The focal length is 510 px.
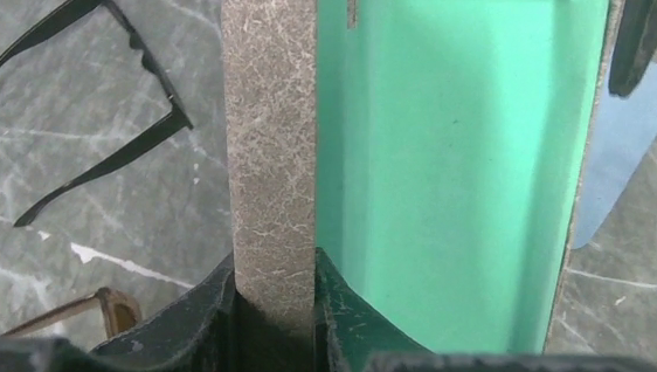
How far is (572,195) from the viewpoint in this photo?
0.154m

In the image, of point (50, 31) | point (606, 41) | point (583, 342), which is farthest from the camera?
point (50, 31)

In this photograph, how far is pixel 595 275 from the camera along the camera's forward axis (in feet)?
0.967

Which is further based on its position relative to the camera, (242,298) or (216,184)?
(216,184)

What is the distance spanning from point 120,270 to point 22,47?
0.686 ft

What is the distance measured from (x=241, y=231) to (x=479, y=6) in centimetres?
9.5

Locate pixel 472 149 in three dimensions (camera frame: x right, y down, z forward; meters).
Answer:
(0.045, -0.011, 0.161)

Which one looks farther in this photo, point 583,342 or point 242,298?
point 583,342

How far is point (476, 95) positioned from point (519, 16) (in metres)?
0.024

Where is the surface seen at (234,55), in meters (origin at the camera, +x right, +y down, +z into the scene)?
(-0.017, -0.023, 0.088)

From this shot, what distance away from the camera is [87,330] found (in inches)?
12.61

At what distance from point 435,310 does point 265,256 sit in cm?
10.2

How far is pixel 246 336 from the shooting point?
0.103 m

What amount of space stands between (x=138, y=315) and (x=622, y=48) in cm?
29.3

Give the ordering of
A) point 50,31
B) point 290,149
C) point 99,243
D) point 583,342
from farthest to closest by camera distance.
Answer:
point 50,31, point 99,243, point 583,342, point 290,149

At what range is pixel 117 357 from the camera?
0.068 m

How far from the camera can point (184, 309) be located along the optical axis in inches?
3.66

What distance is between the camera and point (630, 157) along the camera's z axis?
31.6 centimetres

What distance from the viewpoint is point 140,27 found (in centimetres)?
40.5

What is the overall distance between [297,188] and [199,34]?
33.7cm

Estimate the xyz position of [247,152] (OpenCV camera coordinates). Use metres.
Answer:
(-0.015, -0.006, 0.093)

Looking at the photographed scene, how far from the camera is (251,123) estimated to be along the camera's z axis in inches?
3.61

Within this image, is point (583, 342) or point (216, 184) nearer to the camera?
point (583, 342)
